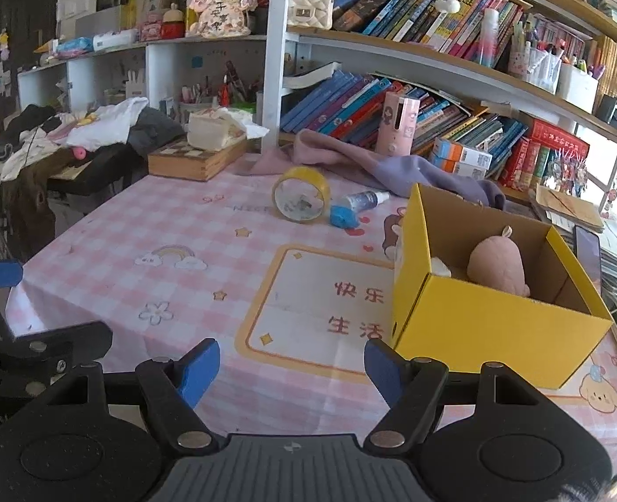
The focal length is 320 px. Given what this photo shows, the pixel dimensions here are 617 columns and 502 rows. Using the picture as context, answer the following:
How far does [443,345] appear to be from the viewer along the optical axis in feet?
0.96

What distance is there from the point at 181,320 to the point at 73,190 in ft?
1.75

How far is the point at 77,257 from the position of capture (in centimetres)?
39.6

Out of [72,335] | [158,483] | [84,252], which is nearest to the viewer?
[158,483]

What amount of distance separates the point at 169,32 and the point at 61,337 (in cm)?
94.4

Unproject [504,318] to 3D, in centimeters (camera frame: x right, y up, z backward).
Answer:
(18.2, -5.9, -25.9)

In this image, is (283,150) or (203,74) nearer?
(283,150)

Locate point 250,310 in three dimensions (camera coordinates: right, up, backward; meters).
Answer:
(-0.065, -0.067, -0.364)

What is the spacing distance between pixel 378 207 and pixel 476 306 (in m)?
0.39

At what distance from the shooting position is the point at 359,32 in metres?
0.68

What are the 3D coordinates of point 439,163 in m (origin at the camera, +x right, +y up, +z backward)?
(0.320, 0.214, -0.741)

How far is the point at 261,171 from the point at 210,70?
587 millimetres

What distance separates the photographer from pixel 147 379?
2.97 inches

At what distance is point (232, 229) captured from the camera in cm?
49.8

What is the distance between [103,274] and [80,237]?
124 mm

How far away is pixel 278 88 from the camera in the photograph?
2.325 feet

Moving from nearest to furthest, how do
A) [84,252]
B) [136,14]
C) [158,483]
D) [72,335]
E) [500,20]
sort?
[158,483]
[72,335]
[84,252]
[500,20]
[136,14]

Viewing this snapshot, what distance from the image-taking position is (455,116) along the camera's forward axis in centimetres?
72.6

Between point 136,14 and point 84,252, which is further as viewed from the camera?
point 136,14

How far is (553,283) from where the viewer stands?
0.37 m

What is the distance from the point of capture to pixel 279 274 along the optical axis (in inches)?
16.56

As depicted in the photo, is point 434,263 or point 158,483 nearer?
point 158,483

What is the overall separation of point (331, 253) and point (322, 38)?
600mm
